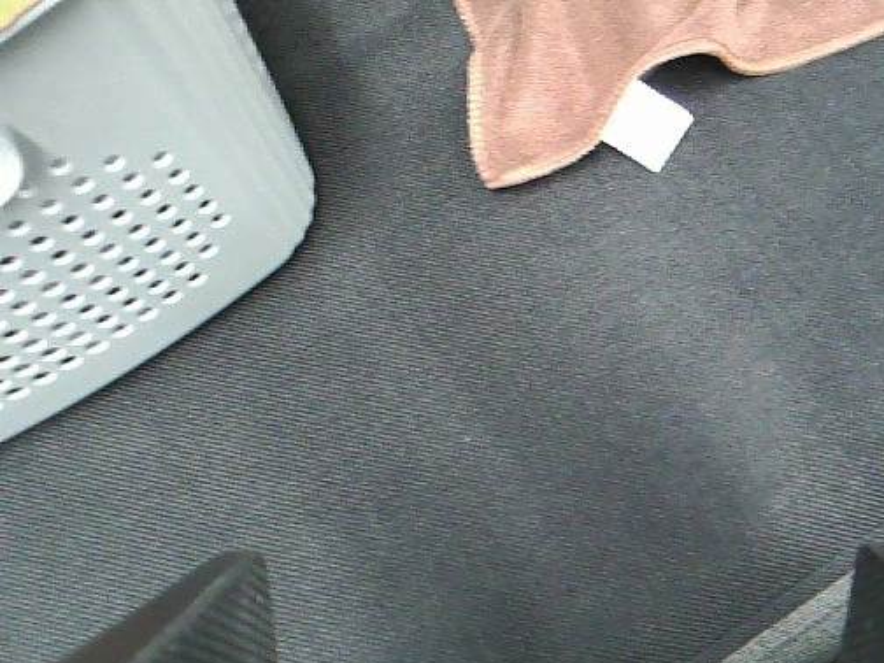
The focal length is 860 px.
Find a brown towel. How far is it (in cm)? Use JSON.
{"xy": [551, 69], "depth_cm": 35.9}
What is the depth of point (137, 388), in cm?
34.0
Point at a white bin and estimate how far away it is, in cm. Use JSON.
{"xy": [158, 176], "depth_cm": 25.9}
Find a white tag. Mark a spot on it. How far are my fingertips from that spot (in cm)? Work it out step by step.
Where the fingertips would meet: pixel (557, 610), depth ≈ 12.1 cm
White tag: pixel (649, 123), depth ≈ 35.1 cm
Ahead = object depth − fingertip depth = 35.1 − 12.1 = 23.0 cm
Right of the fingertips ≈ 3.7 cm
Down from the fingertips ≈ -13.6 cm
Distance = √(ahead² + right² + down²) = √(23.0² + 3.7² + (-13.6)²) = 27.0 cm
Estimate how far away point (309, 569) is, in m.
0.316
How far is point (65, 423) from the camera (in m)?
0.337
